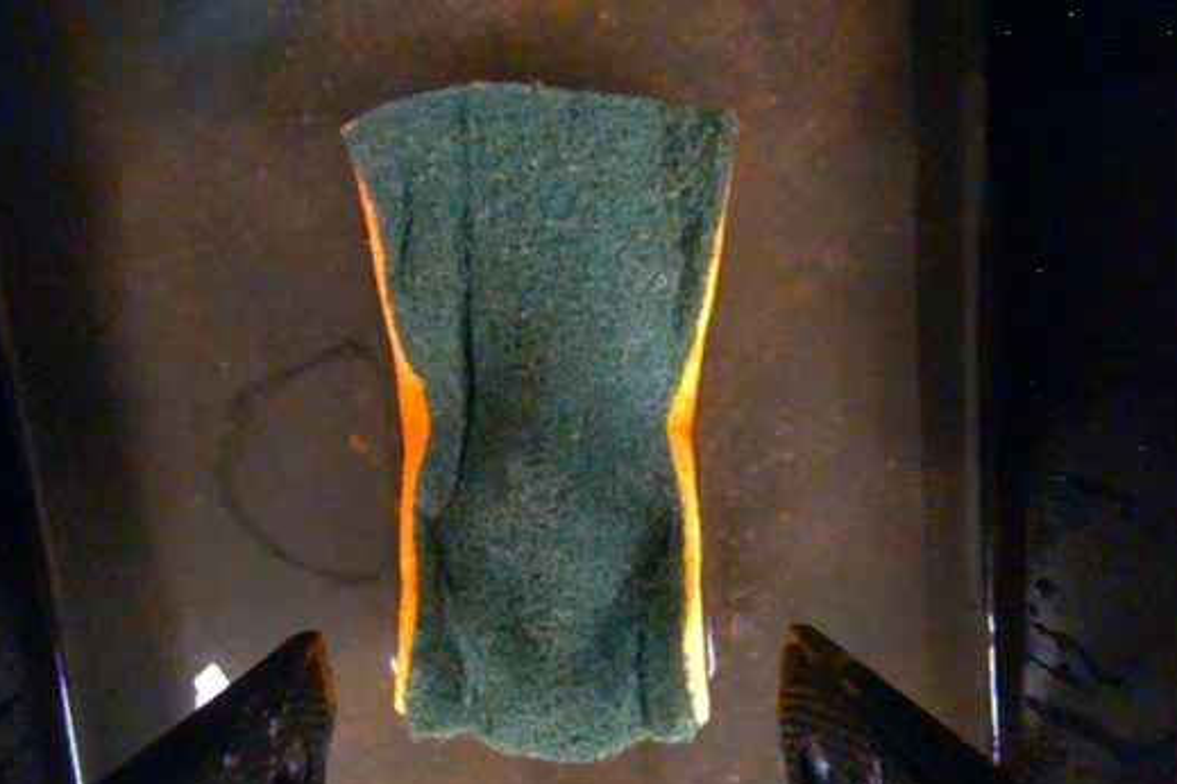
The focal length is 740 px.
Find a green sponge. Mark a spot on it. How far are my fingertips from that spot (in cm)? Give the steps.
Where the fingertips would meet: pixel (551, 669), depth ~ 9.5 cm
Green sponge: pixel (545, 191), depth ~ 9.6 cm
Ahead = object depth - fingertip depth = 9.6 - 9.5 = 0.1 cm
Right of the fingertips ~ -0.1 cm
Down from the fingertips ~ -6.2 cm
Total distance = sqrt(ahead**2 + right**2 + down**2) = sqrt(0.1**2 + (-0.1)**2 + (-6.2)**2) = 6.2 cm
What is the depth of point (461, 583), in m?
0.106
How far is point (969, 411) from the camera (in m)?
0.126
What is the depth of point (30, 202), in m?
0.128
